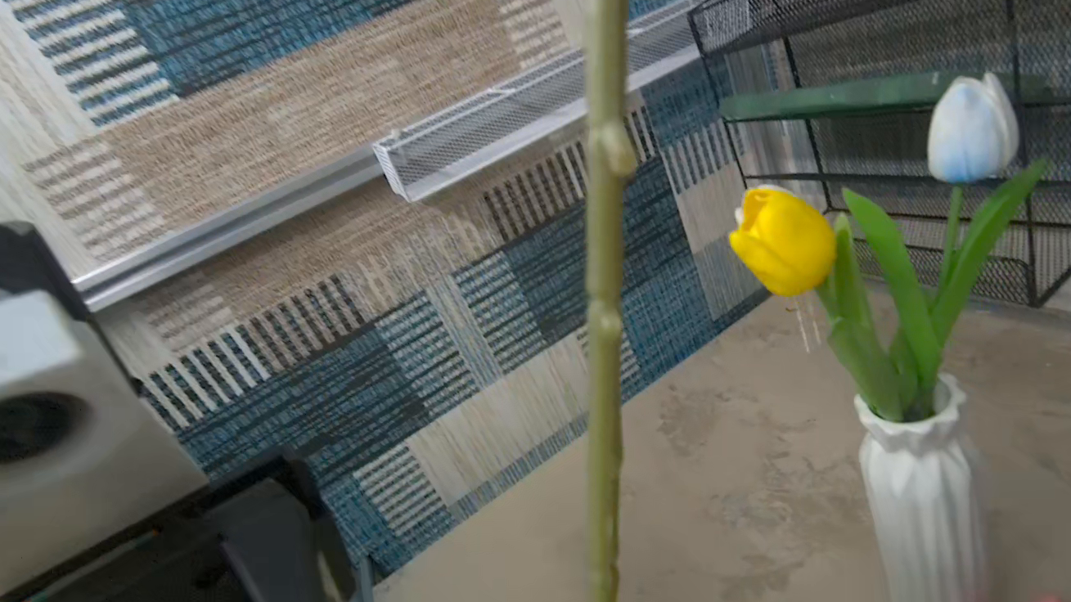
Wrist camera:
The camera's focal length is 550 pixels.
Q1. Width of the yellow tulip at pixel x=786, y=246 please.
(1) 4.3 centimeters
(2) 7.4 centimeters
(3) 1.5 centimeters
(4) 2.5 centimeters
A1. 1

